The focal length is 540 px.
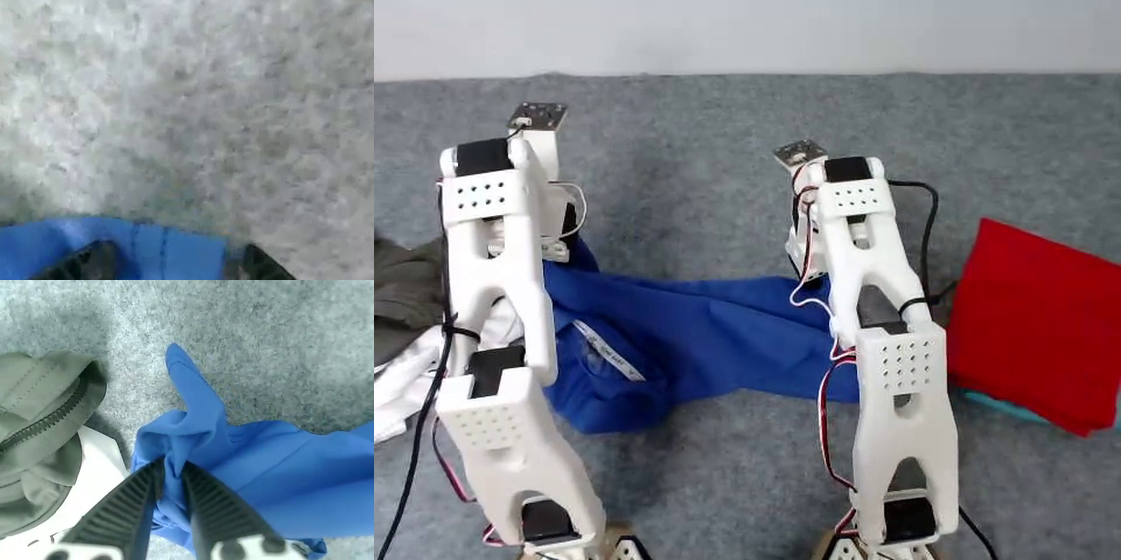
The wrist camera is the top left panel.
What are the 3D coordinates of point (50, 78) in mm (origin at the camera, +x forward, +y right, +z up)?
(100, -25, 12)

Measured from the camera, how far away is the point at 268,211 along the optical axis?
0.114 metres

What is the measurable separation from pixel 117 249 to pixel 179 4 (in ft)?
0.169

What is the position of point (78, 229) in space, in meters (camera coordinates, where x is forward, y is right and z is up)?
(0.111, -0.023, -0.019)

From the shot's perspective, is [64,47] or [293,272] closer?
[64,47]

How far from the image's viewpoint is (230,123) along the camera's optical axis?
0.105m

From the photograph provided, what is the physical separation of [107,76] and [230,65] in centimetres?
2.3

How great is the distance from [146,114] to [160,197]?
1.9cm

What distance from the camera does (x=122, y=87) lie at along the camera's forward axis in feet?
0.332

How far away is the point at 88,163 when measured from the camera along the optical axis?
108 millimetres

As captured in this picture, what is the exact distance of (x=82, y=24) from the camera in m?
0.096

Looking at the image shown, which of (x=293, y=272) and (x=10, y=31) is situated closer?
(x=10, y=31)

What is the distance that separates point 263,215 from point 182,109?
0.096ft

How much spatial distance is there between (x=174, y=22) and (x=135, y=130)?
2.2 cm

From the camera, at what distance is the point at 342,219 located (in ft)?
0.376

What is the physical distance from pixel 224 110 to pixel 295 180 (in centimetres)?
2.1

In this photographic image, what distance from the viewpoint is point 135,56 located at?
99mm

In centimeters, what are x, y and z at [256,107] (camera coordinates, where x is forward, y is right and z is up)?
(10.4, 1.3, 0.6)

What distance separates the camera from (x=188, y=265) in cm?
11.4

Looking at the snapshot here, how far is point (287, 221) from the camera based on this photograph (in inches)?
4.52
